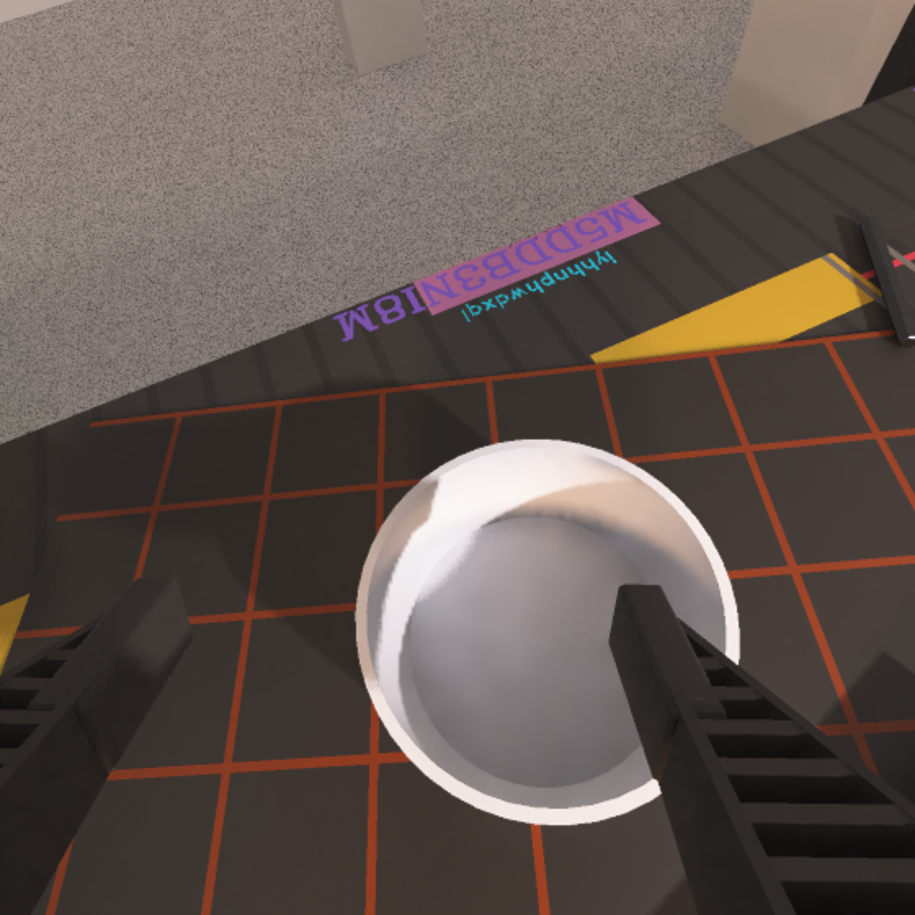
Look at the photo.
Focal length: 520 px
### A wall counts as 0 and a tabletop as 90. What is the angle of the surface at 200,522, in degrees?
90°

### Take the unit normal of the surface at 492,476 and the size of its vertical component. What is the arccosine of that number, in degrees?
88°

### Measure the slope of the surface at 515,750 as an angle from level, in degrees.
0°

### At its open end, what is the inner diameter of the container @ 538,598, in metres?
0.08 m

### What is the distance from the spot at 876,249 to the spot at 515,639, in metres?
0.21 m

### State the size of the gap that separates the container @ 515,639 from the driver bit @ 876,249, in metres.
0.13 m

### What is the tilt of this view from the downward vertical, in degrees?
30°

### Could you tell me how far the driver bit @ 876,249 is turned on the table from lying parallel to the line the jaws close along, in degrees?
82°

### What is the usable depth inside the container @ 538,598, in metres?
0.04 m

